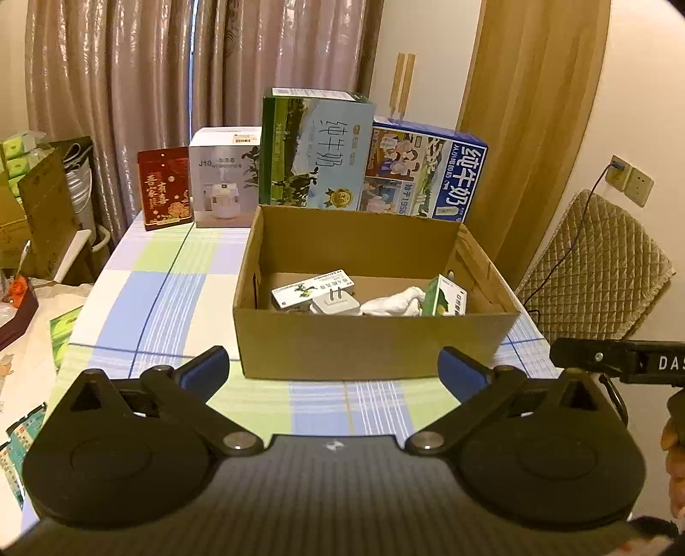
As far as I can tell, the spot at (128, 498) is 3.6 cm from the camera.
From where the picture was taken, the spot at (162, 163) is about 51.8 cm away.
The spot at (111, 211) sits 136.9 cm from the camera.
The distance from the camera to the spot at (397, 121) is 62.9 cm.
Looking through the camera, the spot at (494, 79) is about 61.1 cm away.
